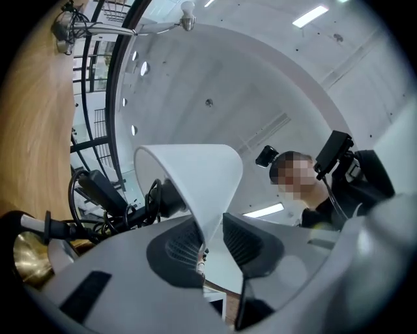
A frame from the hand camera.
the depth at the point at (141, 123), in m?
Roughly 4.60 metres from the viewpoint.
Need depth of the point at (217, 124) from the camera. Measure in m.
2.63 metres.
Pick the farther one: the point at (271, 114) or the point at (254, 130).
The point at (254, 130) is deeper.
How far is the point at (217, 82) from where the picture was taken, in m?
2.19 metres, roughly.
